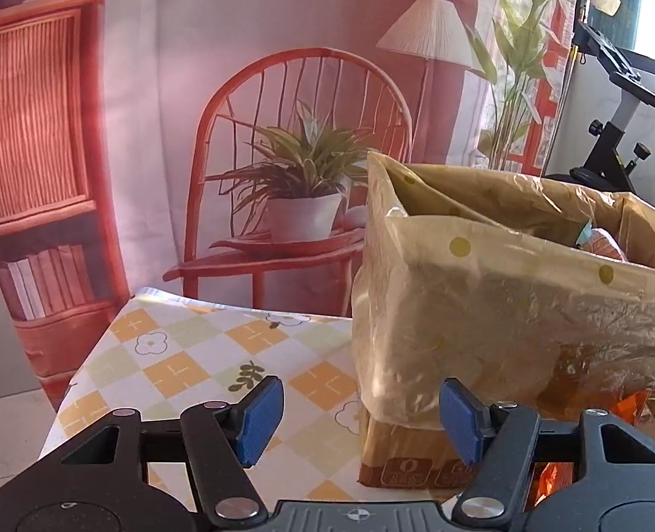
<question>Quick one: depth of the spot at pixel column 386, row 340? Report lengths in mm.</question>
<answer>233 mm</answer>
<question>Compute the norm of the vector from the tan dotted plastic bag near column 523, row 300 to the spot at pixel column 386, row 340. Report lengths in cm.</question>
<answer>8.1 cm</answer>
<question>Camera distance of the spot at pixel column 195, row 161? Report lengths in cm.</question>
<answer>57.4 cm</answer>
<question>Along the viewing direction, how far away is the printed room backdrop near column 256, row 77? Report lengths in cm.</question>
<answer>55.3 cm</answer>
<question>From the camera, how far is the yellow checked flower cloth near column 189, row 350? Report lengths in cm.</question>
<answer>44.0 cm</answer>
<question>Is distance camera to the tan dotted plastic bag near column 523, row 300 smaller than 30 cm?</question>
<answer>yep</answer>
